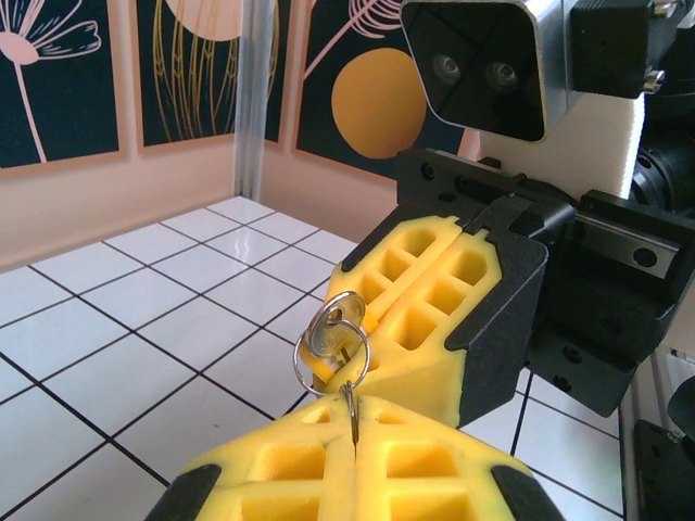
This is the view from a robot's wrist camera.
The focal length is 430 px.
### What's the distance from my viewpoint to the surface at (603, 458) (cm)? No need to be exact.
43 centimetres

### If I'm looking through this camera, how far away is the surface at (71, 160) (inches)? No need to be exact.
23 inches

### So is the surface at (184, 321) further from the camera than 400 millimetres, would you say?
yes

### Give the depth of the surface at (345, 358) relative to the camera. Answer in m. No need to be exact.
0.12 metres

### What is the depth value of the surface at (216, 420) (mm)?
390 millimetres

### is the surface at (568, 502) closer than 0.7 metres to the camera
yes

